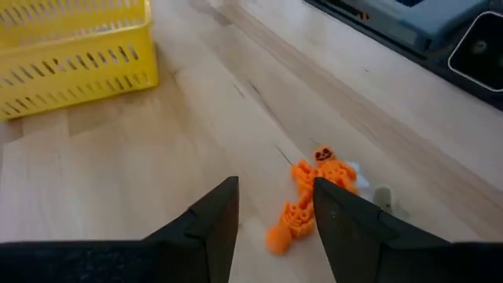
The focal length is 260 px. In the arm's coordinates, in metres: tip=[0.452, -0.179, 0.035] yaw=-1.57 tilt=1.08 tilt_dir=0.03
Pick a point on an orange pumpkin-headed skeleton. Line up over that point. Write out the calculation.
Orange pumpkin-headed skeleton: at (294, 227)
Going straight down, the gripper lands at: (276, 219)
Gap right in the image ≈ 0.009 m
Gap up in the image ≈ -0.006 m
Image right, in the arm's axes = (cos(yaw), sin(yaw)) = (cos(-1.57), sin(-1.57)) = (0.001, -1.000)
Image up, in the arm's axes = (-sin(yaw), cos(yaw)) = (1.000, 0.001)
Move = gap right × image right + gap up × image up = 0.009 × (0.001, -1.000) + (-0.006) × (1.000, 0.001) = (-0.006, -0.009) m
New position = tip + move = (0.452, -0.179) + (-0.006, -0.009) = (0.446, -0.188) m
Length of the move = √((-0.006)² + (-0.009)²) = 0.011 m
Lined up before the move (within 0.02 m)? 0.011 < 0.02, so yes
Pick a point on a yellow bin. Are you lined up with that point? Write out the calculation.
Yellow bin: at (77, 52)
Going straight down, the gripper lands at: (276, 219)
Gap right in the image ≈ -0.127 m
Gap up in the image ≈ 0.098 m
Image right, in the arm's axes = (cos(yaw), sin(yaw)) = (cos(-1.57), sin(-1.57)) = (0.001, -1.000)
Image up, in the arm's axes = (-sin(yaw), cos(yaw)) = (1.000, 0.001)
Move = gap right × image right + gap up × image up = -0.127 × (0.001, -1.000) + 0.098 × (1.000, 0.001) = (0.098, 0.127) m
New position = tip + move = (0.452, -0.179) + (0.098, 0.127) = (0.550, -0.052) m
Length of the move = √(0.098² + 0.127²) = 0.160 m
Lined up (within 0.02 m)? 0.160 ≥ 0.02, so no
